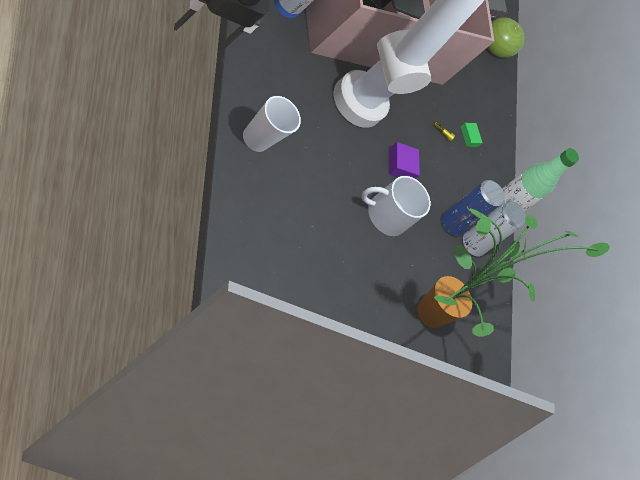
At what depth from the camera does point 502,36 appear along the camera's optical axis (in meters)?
4.970

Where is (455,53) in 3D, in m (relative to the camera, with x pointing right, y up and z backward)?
(0.254, 0.350, -4.809)

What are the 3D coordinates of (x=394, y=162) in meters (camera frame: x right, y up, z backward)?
(0.137, 0.143, -4.717)

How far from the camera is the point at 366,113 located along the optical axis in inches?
185.49

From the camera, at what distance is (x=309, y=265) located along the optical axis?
451.8 centimetres

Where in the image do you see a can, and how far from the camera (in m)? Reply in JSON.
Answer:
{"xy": [507, 222], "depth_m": 4.650}

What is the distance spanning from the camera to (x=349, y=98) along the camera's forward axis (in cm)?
470.5

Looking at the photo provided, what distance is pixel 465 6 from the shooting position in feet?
14.542

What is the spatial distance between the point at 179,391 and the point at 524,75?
1448mm

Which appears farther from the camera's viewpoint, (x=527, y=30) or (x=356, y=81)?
(x=527, y=30)

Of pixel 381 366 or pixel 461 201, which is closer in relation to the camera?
pixel 381 366

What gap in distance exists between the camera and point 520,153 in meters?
5.527

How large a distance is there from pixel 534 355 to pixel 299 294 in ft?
2.847

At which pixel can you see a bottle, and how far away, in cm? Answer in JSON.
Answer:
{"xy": [538, 180], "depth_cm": 471.0}

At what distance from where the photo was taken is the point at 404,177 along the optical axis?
463.2cm

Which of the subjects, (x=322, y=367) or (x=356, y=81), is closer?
(x=322, y=367)

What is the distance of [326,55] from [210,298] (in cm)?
68.1

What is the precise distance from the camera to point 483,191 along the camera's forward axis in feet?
15.239

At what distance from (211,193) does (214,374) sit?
316 millimetres
